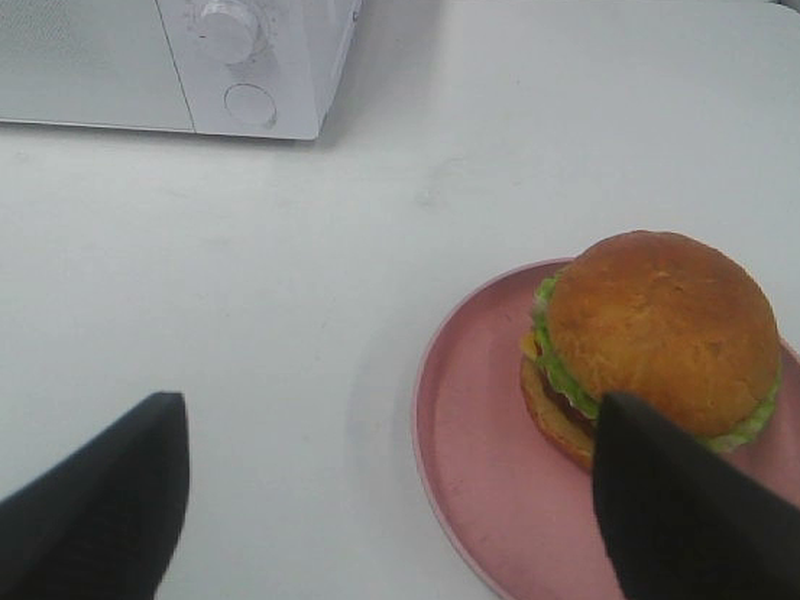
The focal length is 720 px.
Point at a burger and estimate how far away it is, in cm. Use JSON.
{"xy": [654, 333], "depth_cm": 29.6}
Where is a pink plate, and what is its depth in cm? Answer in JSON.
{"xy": [481, 472], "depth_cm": 36.3}
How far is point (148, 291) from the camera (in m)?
0.454
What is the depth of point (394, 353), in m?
0.417
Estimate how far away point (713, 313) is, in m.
0.296
